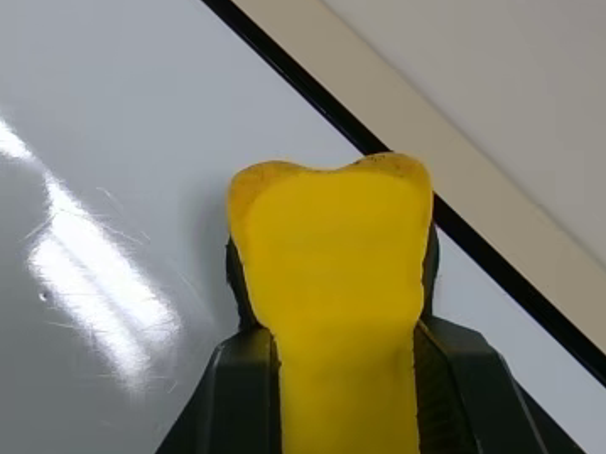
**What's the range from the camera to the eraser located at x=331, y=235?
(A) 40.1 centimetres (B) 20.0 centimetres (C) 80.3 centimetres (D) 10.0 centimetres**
D

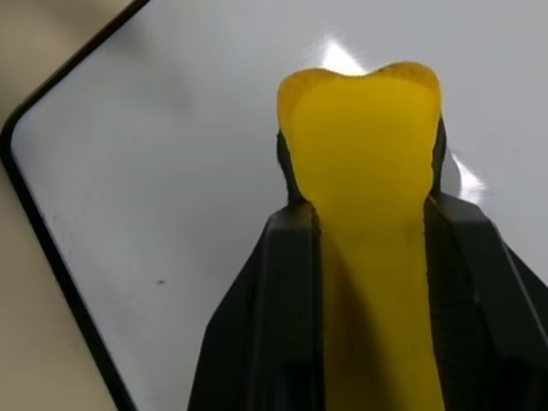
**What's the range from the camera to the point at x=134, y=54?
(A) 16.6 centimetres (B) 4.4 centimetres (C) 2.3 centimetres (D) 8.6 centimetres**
A

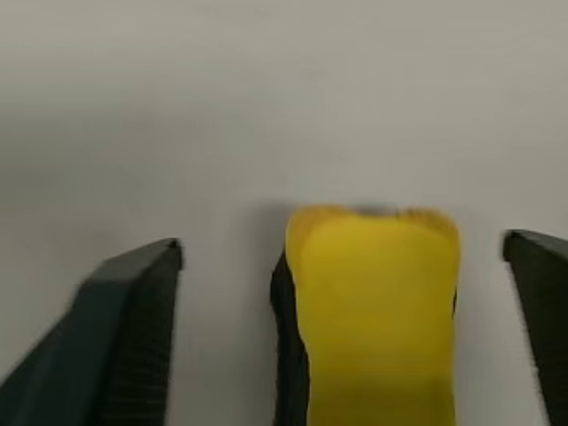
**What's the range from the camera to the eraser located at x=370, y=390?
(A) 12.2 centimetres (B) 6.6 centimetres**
A

